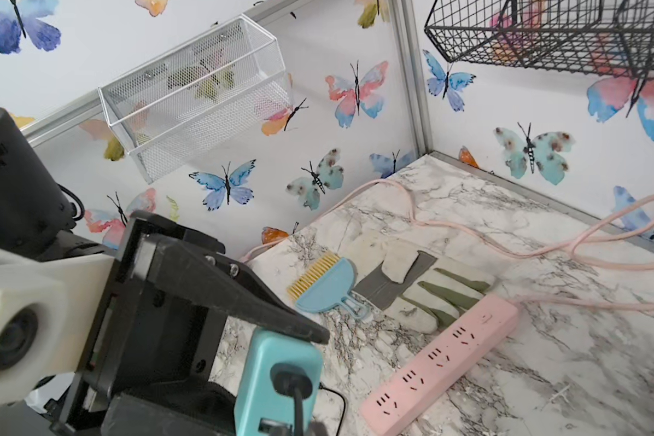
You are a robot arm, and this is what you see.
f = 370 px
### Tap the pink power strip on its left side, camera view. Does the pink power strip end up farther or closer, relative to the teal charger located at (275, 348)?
Farther.

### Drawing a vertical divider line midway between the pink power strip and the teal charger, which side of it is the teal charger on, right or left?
Left.

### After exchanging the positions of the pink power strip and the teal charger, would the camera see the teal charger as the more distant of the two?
Yes.

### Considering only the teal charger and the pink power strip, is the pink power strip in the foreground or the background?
The background.

